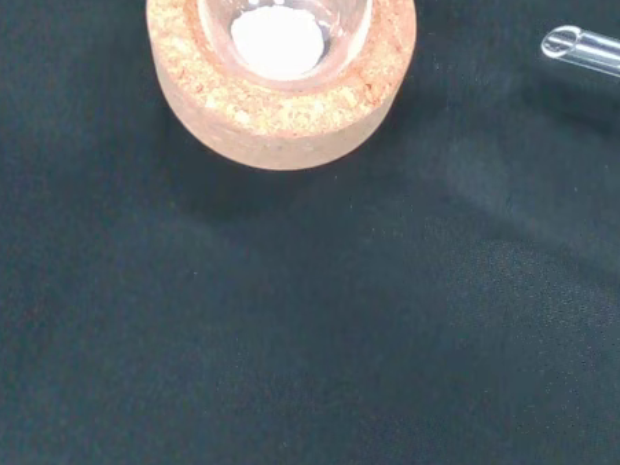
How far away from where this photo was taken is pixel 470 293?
10.17 inches

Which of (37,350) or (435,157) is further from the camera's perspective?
(435,157)

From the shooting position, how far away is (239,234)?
25.6 centimetres

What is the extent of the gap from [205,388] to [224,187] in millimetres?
61

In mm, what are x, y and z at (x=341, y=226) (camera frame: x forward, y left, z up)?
(260, -10, 2)

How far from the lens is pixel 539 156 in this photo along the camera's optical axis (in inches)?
10.78

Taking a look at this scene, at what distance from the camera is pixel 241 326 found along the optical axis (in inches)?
9.77

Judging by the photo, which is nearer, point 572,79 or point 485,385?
point 485,385

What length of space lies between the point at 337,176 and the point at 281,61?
43 mm

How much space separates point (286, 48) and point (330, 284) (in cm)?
7.1

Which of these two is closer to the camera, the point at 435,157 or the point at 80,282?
the point at 80,282

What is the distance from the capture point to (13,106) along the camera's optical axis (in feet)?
0.85

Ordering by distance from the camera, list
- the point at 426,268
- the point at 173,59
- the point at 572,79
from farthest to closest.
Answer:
the point at 572,79, the point at 426,268, the point at 173,59

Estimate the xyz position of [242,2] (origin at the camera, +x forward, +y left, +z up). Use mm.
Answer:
(234, 19, 64)

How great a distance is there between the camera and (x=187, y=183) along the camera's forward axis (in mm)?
258

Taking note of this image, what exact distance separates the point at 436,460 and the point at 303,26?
0.13m

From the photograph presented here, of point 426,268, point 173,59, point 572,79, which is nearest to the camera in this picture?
point 173,59

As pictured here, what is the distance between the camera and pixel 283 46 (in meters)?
0.24

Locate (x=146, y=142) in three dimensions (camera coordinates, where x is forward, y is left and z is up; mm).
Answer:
(260, 50, 28)

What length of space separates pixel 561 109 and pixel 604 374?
0.292 feet

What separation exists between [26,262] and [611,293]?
177 mm

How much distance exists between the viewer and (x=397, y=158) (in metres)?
0.27

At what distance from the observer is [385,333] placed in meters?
0.25
